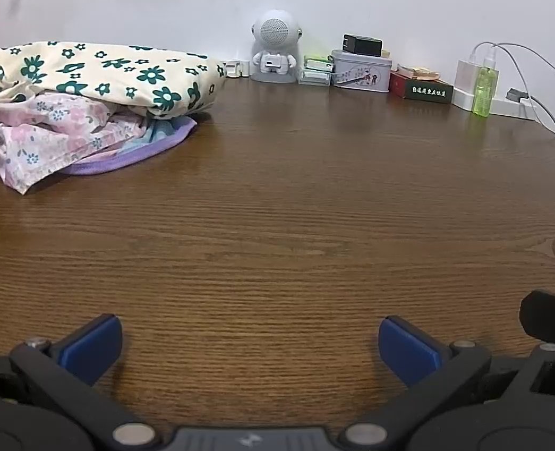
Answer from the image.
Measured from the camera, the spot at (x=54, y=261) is 0.191 metres away.
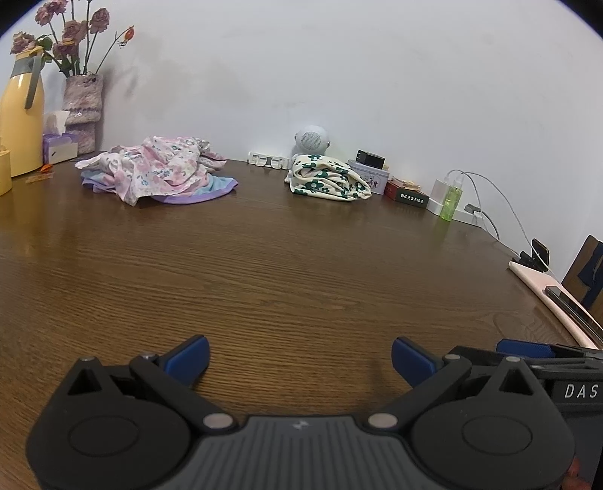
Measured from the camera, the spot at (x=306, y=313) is 0.210 metres away.
